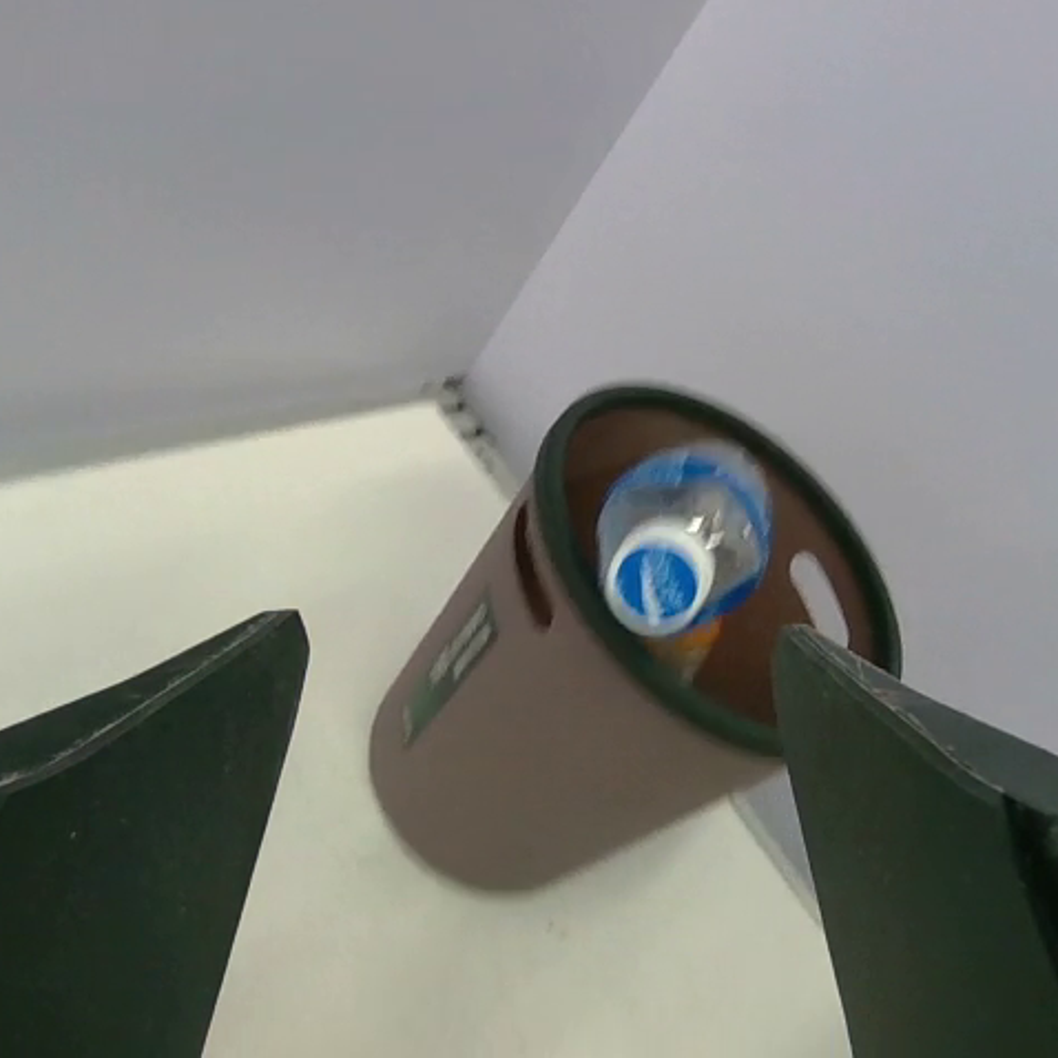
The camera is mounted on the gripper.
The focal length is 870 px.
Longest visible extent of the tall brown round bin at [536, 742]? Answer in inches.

11.5 inches

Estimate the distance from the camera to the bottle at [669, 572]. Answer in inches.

10.2 inches

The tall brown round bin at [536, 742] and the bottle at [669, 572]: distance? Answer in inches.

5.8 inches

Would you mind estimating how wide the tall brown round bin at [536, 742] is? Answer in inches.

5.8 inches

